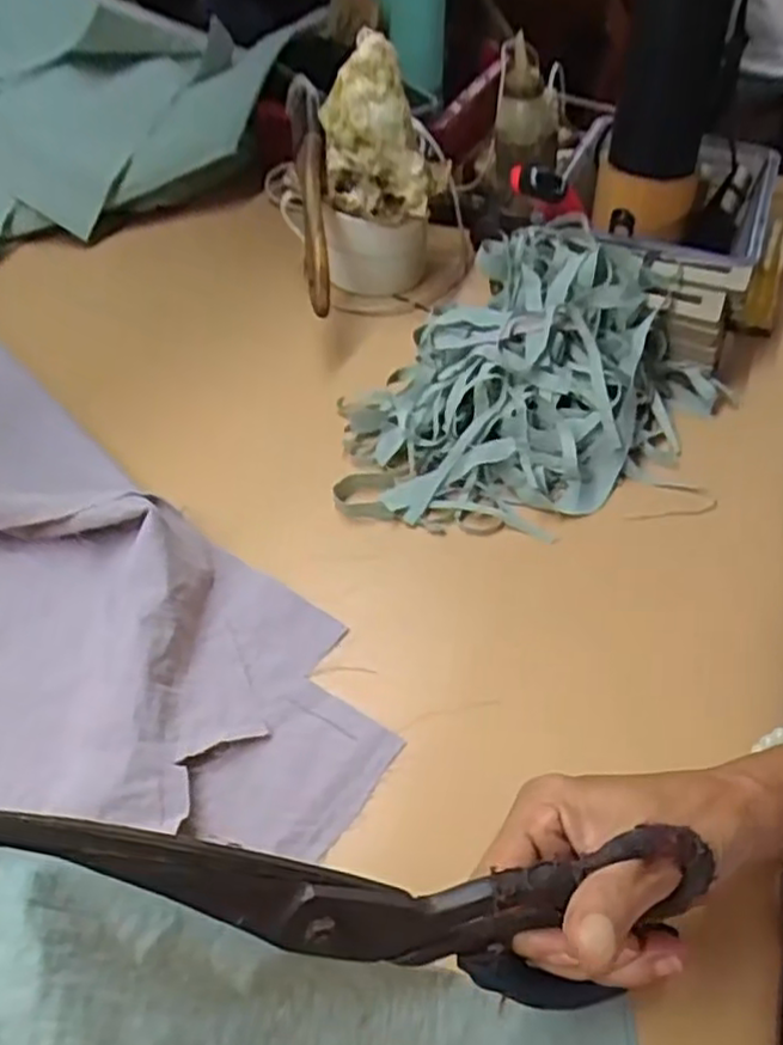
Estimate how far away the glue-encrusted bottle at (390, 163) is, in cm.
58.3
